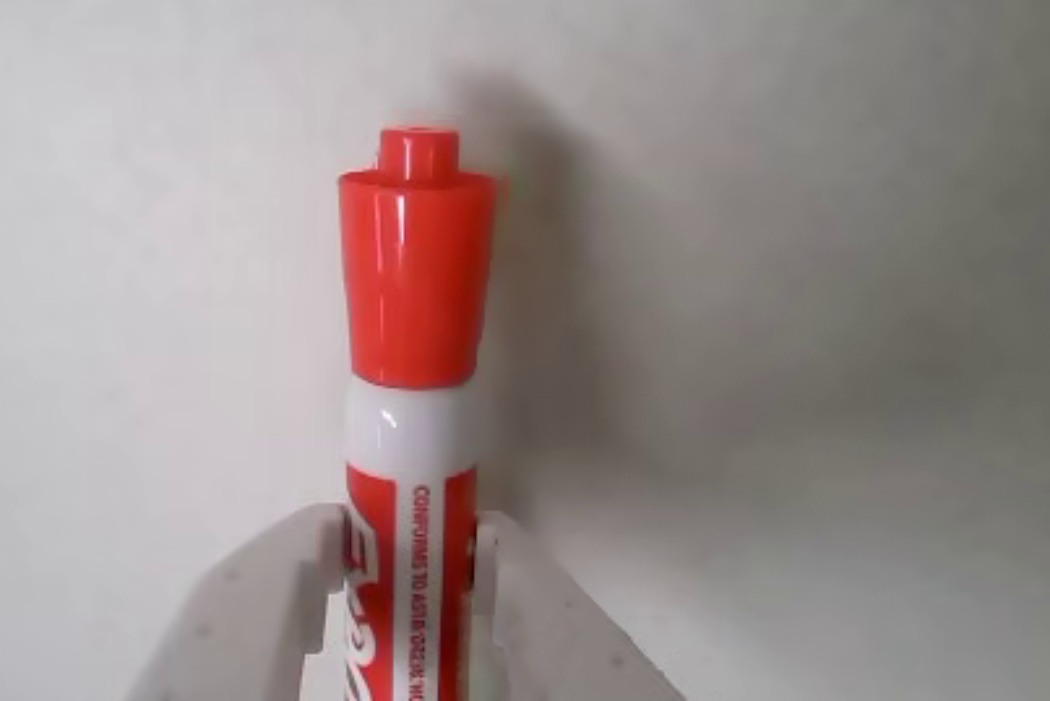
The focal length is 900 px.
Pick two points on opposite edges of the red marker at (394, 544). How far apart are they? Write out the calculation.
Actual size ≈ 2.0 cm
Endpoints: (347, 544), (470, 544)
Apparent size = 470 − 347 = 123 px
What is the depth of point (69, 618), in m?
0.180
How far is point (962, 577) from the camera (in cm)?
15.8
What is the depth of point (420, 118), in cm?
13.2
